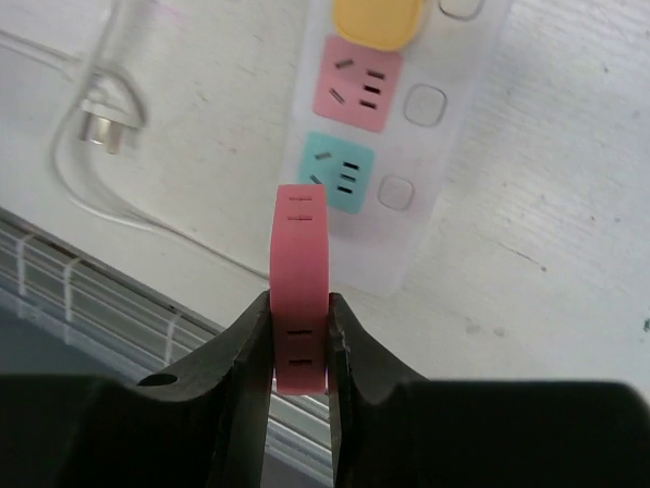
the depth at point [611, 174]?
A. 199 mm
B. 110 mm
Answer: A
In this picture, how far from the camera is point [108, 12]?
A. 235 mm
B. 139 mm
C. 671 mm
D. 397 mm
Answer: A
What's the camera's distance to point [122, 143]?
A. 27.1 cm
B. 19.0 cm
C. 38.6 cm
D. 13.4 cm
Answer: A
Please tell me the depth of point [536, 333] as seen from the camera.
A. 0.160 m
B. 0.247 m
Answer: B
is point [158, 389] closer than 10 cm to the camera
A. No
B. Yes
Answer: B
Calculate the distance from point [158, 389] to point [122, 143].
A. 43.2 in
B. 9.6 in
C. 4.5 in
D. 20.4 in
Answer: B
